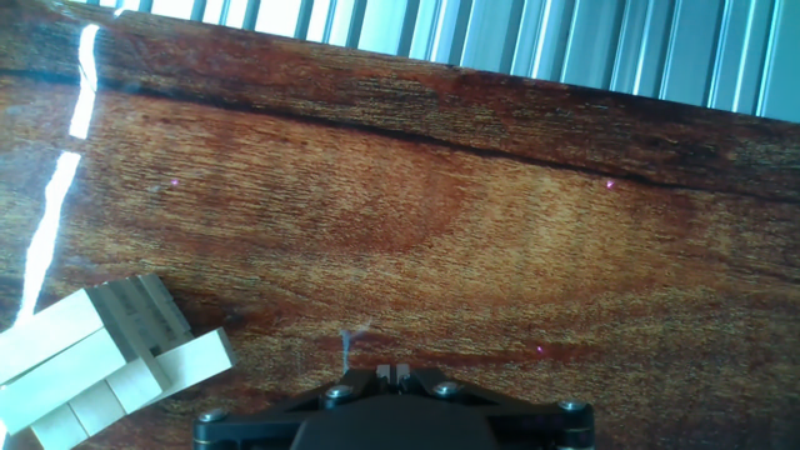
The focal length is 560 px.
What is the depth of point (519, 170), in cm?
43.4
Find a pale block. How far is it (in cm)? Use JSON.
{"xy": [40, 338], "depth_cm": 31.7}
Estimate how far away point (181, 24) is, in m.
0.430
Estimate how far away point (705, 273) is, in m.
0.435
